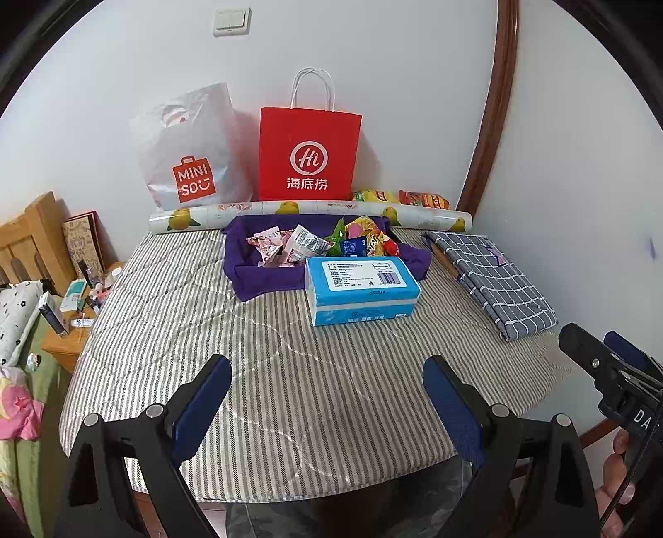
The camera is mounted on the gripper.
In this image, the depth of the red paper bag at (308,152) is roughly 20 in.
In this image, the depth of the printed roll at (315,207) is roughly 22 in.
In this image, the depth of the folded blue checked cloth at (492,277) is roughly 19 in.
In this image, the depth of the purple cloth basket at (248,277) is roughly 15 in.
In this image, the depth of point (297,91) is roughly 19 in.
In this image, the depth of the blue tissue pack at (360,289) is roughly 13 in.
